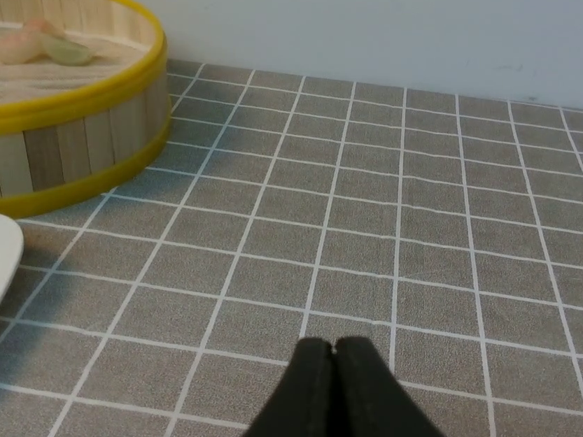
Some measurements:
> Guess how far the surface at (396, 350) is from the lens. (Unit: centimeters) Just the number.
32.5
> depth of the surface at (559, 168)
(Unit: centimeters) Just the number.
49.5
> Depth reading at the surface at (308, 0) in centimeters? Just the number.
56.1
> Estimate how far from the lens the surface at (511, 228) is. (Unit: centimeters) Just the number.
42.4
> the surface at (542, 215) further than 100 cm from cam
nope
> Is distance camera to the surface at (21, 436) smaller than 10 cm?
nope
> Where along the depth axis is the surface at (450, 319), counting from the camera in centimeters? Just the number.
34.6
